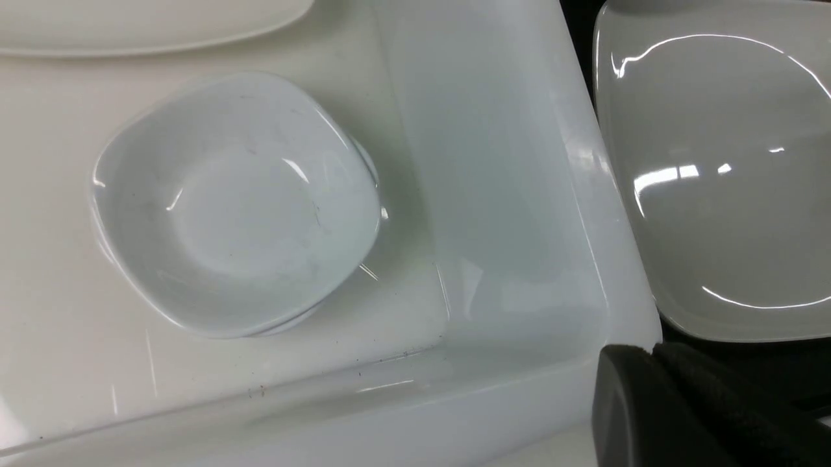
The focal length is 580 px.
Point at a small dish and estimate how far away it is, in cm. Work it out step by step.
Pixel: (240, 207)
Edges: (136, 289), (332, 120)
Span in pixels = √((332 - 136)² + (289 - 120)²) = 259 px
Physical span ≈ 12.5 cm
Depth = focal length × physical span / span in pixels = 580 × 12.5 / 259 = 28.0 cm
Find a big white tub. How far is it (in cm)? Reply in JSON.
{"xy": [506, 195], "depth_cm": 25.7}
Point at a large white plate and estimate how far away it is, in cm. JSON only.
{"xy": [713, 195], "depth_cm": 39.9}
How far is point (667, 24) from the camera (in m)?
0.428
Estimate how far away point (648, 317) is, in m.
0.207
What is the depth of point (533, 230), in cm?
24.2
